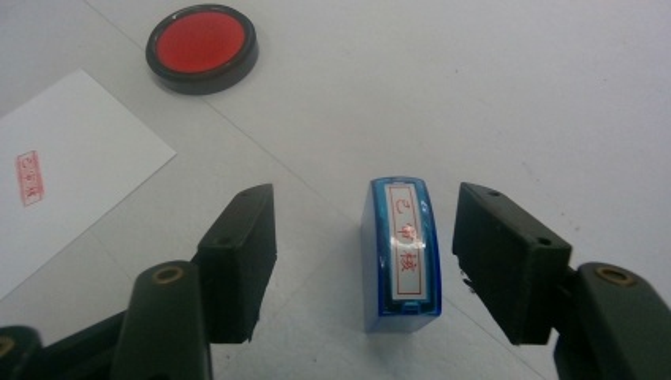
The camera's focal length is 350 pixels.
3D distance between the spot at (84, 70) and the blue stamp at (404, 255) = 0.241m
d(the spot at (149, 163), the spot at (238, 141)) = 0.050m
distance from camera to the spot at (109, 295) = 0.159m
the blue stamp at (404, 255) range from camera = 0.104m
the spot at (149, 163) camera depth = 0.190m
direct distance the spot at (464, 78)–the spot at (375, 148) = 0.076m
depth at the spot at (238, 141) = 0.195m
